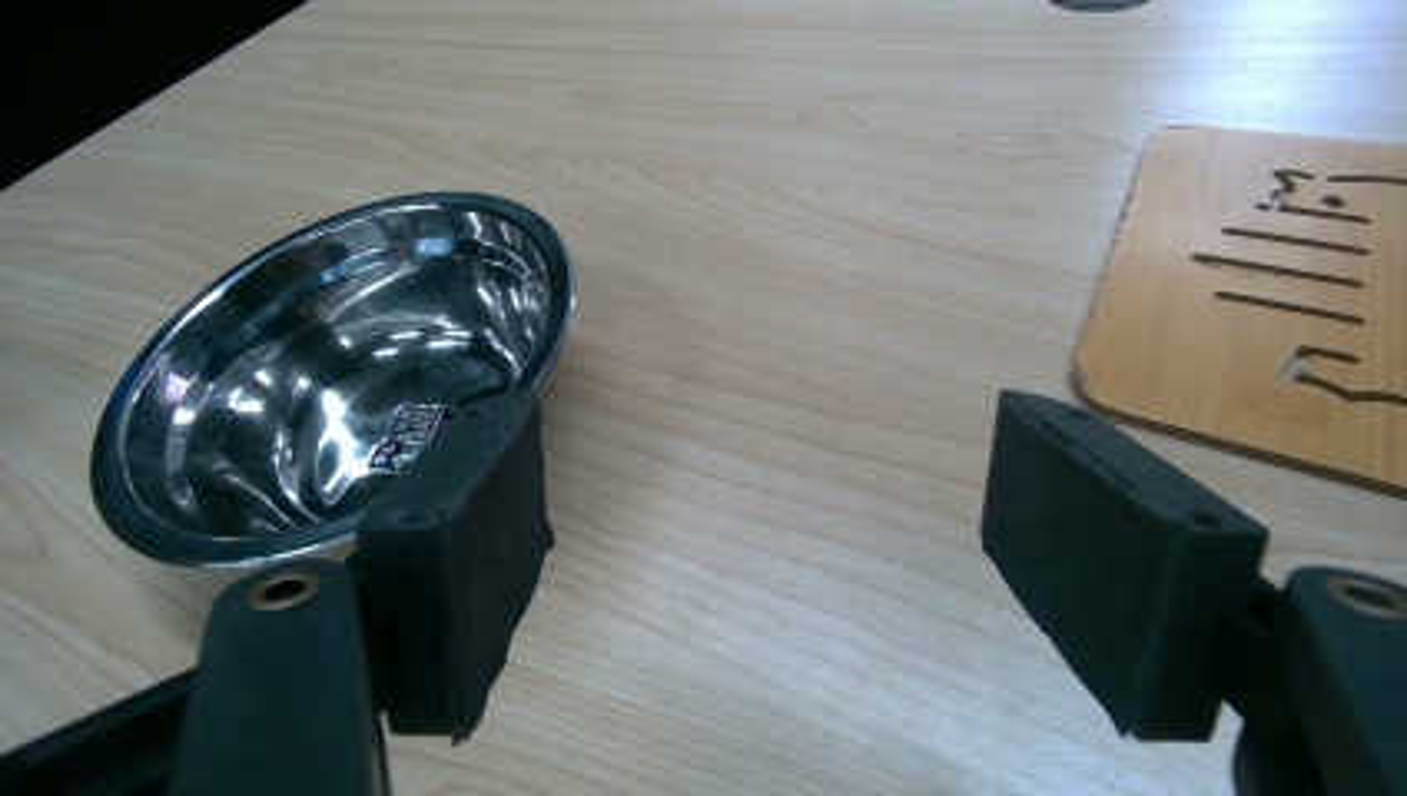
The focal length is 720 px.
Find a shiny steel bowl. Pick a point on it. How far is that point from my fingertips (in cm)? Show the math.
Where the fingertips would meet: at (759, 439), depth ~ 11.2 cm
Shiny steel bowl: at (393, 316), depth ~ 24.8 cm
Ahead = object depth - fingertip depth = 24.8 - 11.2 = 13.6 cm
Right of the fingertips ~ -11.5 cm
Down from the fingertips ~ -3.4 cm
Distance = sqrt(ahead**2 + right**2 + down**2) = sqrt(13.6**2 + (-11.5)**2 + (-3.4)**2) = 18.1 cm
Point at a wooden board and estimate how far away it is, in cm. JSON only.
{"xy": [1242, 349], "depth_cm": 19.5}
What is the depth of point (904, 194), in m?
0.269
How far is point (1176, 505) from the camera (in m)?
0.070
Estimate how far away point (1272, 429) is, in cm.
17.9
